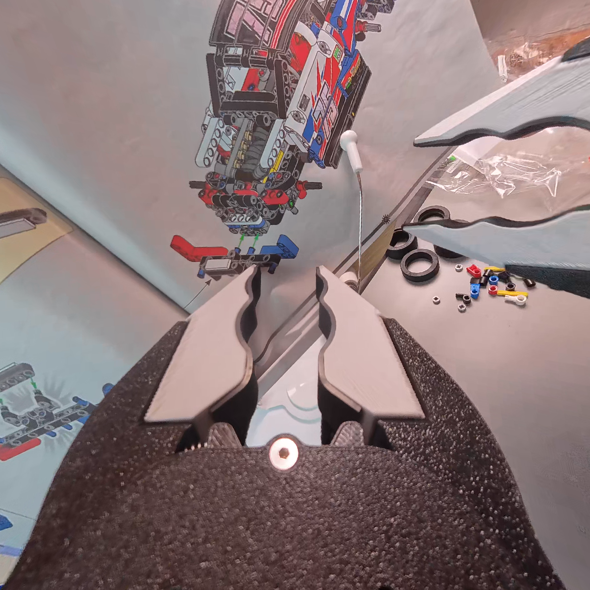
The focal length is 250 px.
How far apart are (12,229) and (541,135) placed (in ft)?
1.55

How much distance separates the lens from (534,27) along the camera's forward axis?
31.9 centimetres

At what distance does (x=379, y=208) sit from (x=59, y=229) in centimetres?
17.1

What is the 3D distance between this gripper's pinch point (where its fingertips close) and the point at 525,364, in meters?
0.23

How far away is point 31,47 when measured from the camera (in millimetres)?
95

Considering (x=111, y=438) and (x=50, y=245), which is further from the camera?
(x=50, y=245)

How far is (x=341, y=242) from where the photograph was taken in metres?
0.16

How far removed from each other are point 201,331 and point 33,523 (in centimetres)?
14.2

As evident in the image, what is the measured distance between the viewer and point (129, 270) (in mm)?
124

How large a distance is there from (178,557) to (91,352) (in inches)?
4.23

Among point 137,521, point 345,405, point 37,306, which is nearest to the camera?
point 137,521

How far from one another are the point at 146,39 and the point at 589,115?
181mm

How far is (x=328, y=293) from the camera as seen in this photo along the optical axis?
110 mm

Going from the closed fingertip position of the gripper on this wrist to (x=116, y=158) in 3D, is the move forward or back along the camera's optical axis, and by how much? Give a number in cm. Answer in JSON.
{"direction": "back", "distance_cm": 4.3}

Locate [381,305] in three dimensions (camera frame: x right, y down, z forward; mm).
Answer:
(112, 14, 320)

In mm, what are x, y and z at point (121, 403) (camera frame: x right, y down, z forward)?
(-46, 29, 65)

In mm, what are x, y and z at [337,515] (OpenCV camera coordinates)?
(8, 39, 44)

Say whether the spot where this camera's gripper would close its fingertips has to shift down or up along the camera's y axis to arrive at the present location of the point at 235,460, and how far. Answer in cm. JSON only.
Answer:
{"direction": "down", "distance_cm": 4.8}

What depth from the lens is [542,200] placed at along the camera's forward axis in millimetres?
272

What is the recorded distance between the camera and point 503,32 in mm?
398

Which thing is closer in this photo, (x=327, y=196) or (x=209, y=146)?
(x=209, y=146)

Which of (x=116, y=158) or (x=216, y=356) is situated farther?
(x=116, y=158)

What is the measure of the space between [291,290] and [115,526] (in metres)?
0.12

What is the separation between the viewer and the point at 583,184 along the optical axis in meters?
0.26

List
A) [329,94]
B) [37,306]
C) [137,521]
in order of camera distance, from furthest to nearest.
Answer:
[329,94]
[37,306]
[137,521]

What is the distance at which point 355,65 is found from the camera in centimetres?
14.2

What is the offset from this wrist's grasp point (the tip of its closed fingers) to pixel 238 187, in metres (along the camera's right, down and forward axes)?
(-0.030, -0.043, -0.021)
